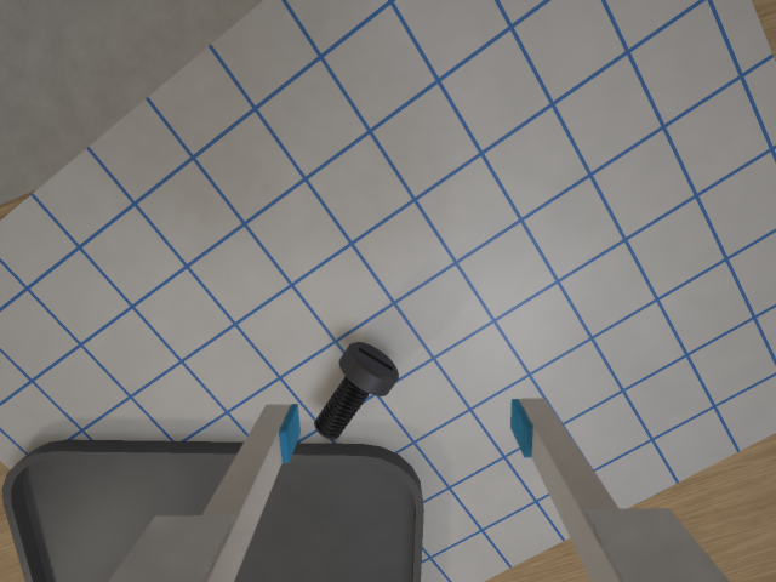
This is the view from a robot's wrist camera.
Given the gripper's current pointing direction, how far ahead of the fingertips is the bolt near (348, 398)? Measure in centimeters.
~10.1 centimeters.
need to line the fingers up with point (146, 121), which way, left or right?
Left.
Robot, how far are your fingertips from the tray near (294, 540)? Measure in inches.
~9.5 inches.
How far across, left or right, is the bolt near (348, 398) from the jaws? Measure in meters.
Left: 0.033 meters.
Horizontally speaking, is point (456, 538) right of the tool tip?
Yep.
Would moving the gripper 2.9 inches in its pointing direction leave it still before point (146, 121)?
Yep.
